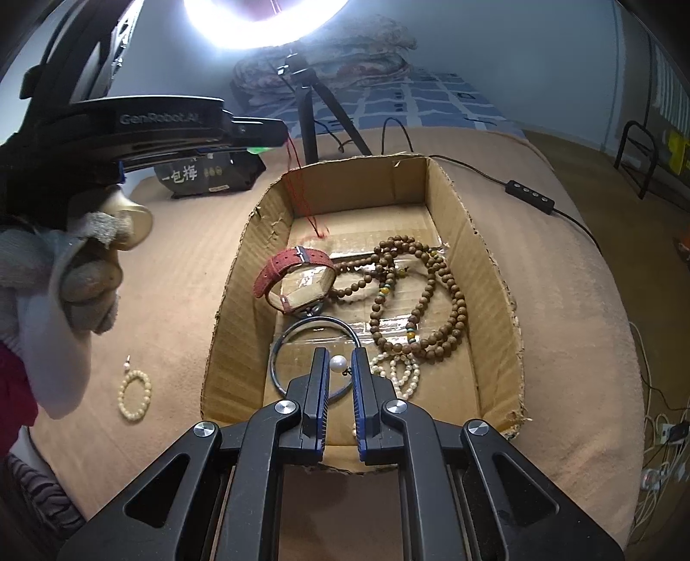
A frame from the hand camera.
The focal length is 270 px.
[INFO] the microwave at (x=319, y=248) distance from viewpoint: microwave not found
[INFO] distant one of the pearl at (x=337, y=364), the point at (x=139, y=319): the point at (x=139, y=319)
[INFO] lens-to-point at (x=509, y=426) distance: 9.5 cm
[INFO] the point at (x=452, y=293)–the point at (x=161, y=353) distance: 28.6 cm
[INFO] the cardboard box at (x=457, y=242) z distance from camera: 19.6 cm
